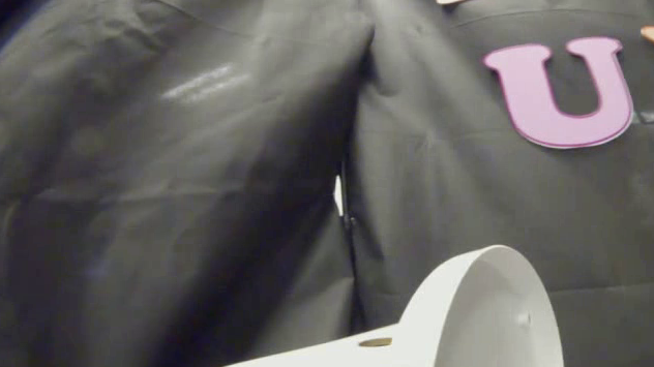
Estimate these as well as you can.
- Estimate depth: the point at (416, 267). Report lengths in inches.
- I'd say 24.3 inches.
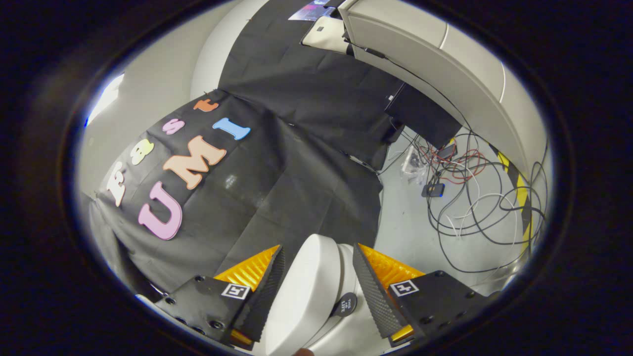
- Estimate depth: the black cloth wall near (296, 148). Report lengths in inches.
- I'd say 41.2 inches.
